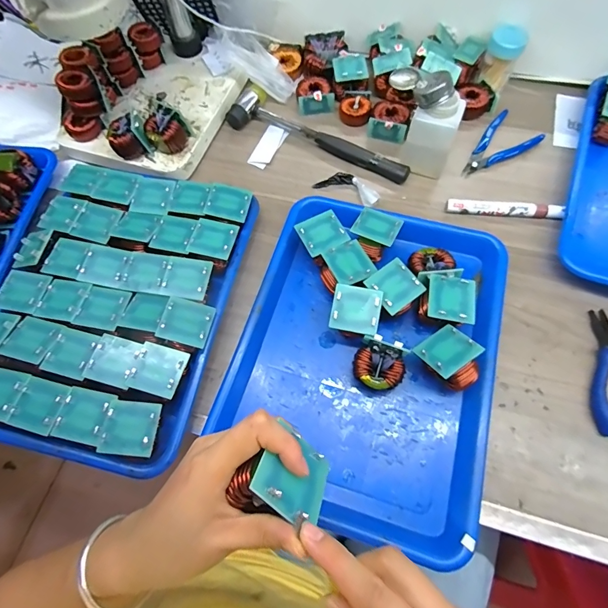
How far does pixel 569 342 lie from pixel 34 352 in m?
0.543

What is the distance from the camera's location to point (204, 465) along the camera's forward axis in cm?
19.7

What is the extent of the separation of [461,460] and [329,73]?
525 mm

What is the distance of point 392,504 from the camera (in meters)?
0.335

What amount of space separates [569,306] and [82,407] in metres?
0.506

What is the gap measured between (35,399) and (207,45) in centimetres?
55.1

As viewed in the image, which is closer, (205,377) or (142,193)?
(205,377)

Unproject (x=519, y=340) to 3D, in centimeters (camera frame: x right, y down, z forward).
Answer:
(22.9, 3.9, 39.6)

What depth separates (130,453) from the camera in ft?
1.051

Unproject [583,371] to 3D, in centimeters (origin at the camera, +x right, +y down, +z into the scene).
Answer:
(28.5, 6.9, 38.0)

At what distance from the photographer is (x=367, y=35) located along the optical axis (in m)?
0.557

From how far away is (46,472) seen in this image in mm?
1086

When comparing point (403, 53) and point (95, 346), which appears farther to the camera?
point (403, 53)

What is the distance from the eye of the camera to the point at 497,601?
62.6 cm

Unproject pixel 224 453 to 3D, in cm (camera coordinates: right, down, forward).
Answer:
(-4.2, 7.9, 19.7)

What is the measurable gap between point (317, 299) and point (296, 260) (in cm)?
5.6

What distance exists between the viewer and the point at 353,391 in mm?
378

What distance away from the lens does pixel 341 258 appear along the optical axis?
393 millimetres

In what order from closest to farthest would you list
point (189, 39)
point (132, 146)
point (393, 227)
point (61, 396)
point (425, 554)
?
point (425, 554)
point (61, 396)
point (393, 227)
point (132, 146)
point (189, 39)

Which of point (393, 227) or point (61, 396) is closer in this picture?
point (61, 396)

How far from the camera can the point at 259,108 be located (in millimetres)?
554

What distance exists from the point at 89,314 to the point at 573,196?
557 mm

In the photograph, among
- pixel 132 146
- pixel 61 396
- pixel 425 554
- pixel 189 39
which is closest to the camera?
pixel 425 554
